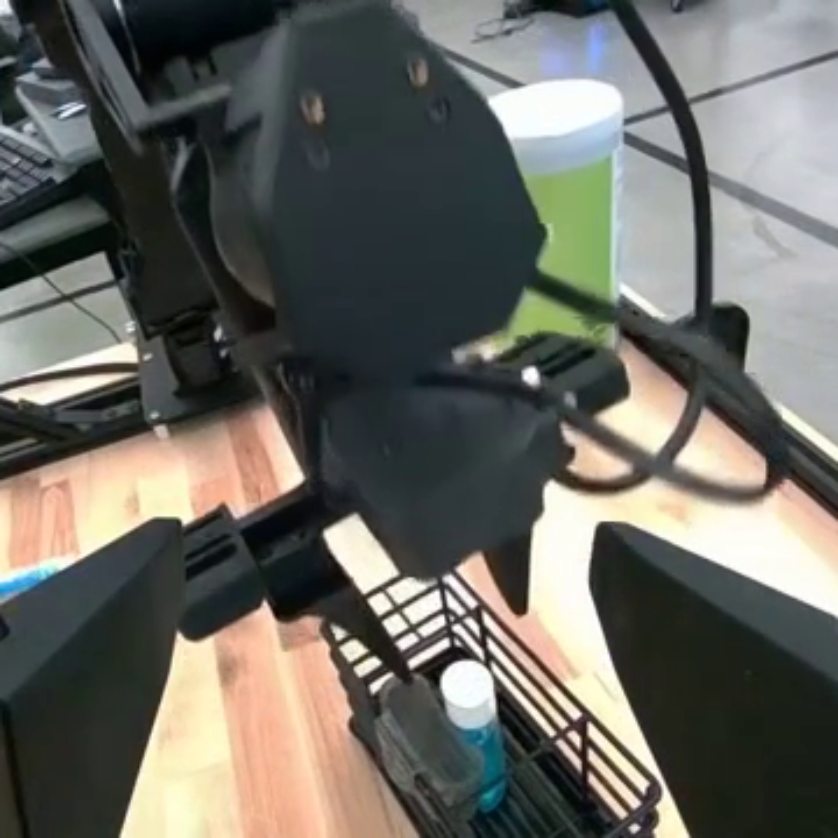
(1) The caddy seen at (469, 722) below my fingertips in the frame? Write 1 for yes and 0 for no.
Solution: 1
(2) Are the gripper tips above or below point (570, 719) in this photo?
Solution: above
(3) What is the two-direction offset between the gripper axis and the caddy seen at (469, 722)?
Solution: right by 55 mm, then down by 182 mm
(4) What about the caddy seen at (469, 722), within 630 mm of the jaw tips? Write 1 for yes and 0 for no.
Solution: 1
